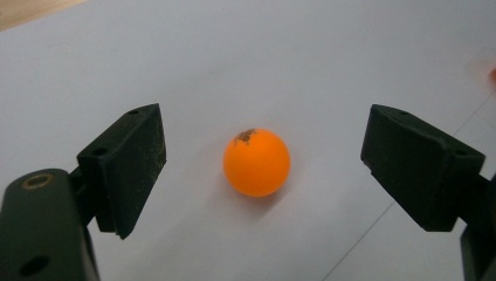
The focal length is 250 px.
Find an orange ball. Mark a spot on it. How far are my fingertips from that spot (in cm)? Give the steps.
Where the fingertips would meet: pixel (258, 129), depth ~ 10.8 cm
Orange ball: pixel (257, 160), depth ~ 13.4 cm
Forward = object depth - fingertip depth = 13.4 - 10.8 = 2.6 cm
Right of the fingertips ~ 0.1 cm
Down from the fingertips ~ 1.5 cm
Total distance = sqrt(forward**2 + right**2 + down**2) = sqrt(2.6**2 + 0.1**2 + 1.5**2) = 3.0 cm
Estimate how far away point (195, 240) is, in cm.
14.7
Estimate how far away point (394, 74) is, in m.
0.222
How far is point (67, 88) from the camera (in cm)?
18.7
